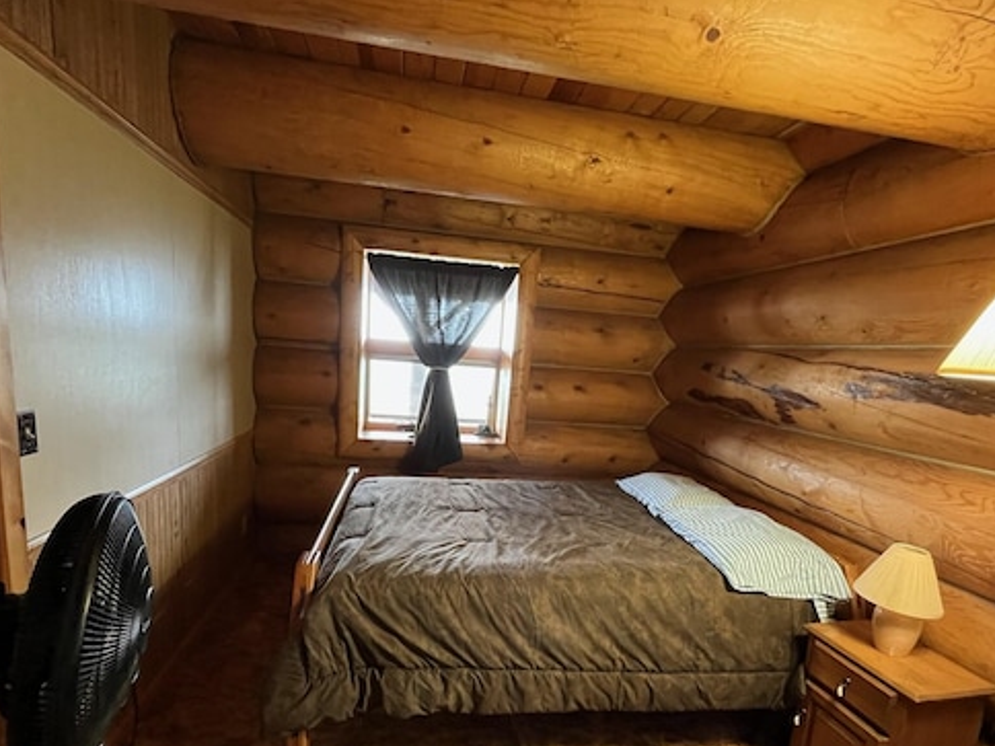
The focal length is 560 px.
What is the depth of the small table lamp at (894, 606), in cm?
164.2
